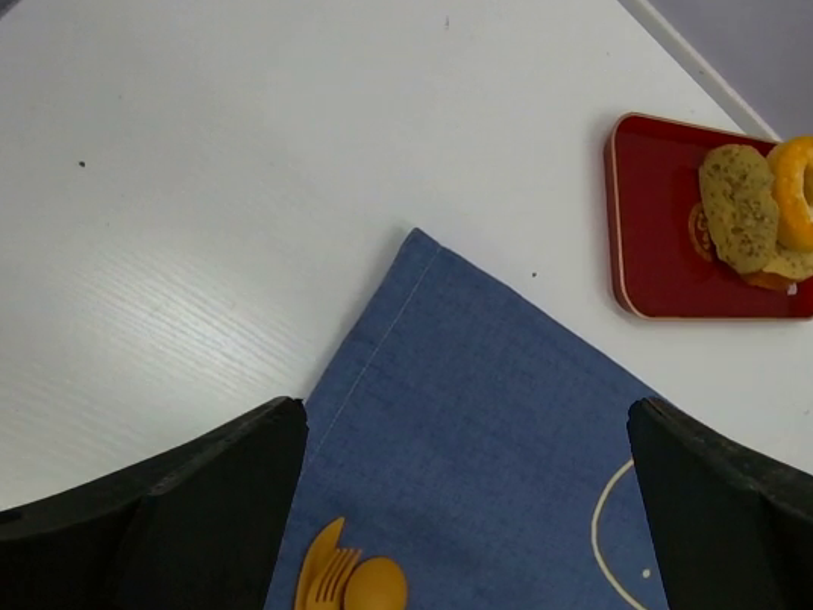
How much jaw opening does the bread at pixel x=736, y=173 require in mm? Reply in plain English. The bread at pixel x=736, y=173 measures 55 mm across.
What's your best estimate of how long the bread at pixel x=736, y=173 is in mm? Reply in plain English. At full length, the bread at pixel x=736, y=173 measures close to 104 mm.
